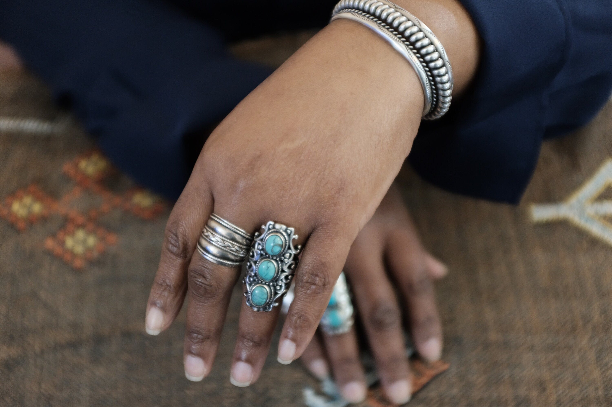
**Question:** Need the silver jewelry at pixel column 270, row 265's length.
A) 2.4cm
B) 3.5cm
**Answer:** B

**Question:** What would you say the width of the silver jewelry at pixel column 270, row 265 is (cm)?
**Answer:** 1.9cm

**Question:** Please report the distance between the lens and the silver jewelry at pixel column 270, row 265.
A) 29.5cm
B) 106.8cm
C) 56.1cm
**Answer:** A

